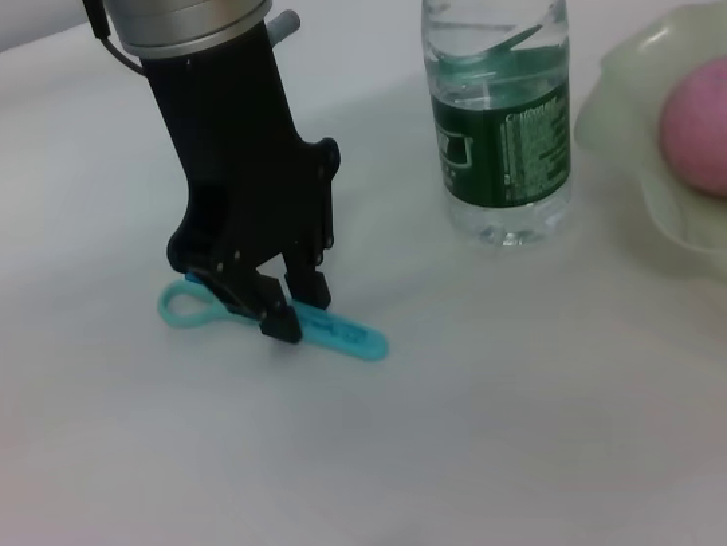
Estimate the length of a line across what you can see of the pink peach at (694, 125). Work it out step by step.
Physical span ≈ 5.3 cm
Opposite edges: (694, 70), (694, 188)
Span in the image = 188 - 70 = 118 px
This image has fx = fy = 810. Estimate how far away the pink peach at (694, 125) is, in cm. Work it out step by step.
Depth = focal length × physical span / span in the image = 810 × 5.3 / 118 = 36.4 cm
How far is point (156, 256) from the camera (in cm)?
44.4
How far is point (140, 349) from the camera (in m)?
0.392
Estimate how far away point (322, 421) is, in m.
0.335
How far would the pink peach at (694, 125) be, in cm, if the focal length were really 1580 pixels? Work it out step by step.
Depth = focal length × physical span / span in the image = 1580 × 5.3 / 118 = 71.0 cm
